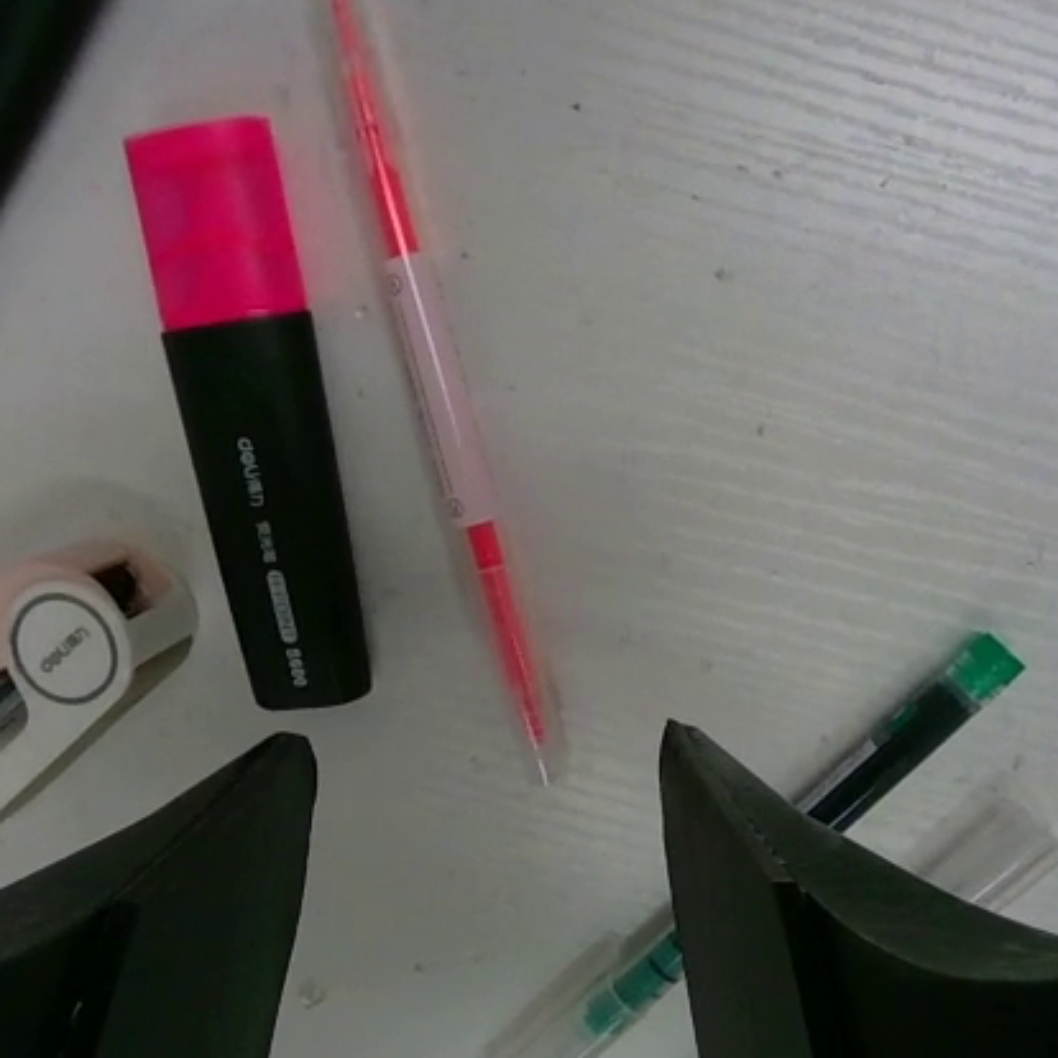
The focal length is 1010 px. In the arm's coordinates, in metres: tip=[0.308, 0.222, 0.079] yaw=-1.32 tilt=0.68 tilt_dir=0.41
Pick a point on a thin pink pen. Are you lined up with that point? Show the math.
Thin pink pen: at (410, 279)
Spot straight below the gripper: (526, 669)
Offset right in the picture: about -0.020 m
Offset up in the picture: about 0.072 m
Picture right, in the arm's axes = (cos(yaw), sin(yaw)) = (cos(-1.32), sin(-1.32)) = (0.248, -0.969)
Picture up, in the arm's axes = (-sin(yaw), cos(yaw)) = (0.969, 0.248)
Move = offset right * picture right + offset up * picture up = -0.020 * (0.248, -0.969) + 0.072 * (0.969, 0.248) = (0.065, 0.037) m
Target = tip + move = (0.308, 0.222) + (0.065, 0.037) = (0.373, 0.259) m
Distance to move = sqrt(0.065^2 + 0.037^2) = 0.075 m
Lined up (within 0.02 m)? 0.075 >= 0.02, so no
